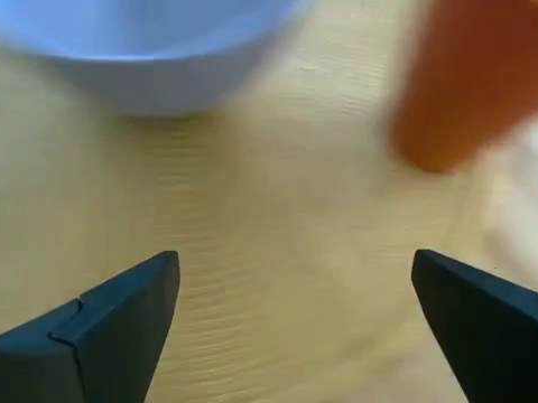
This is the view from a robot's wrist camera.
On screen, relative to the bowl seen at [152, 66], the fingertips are lower.
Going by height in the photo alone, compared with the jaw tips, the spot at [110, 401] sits lower.
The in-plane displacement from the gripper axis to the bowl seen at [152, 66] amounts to 1.8 inches left and 2.2 inches up.
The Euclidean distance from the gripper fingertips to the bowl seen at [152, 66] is 2.9 inches.
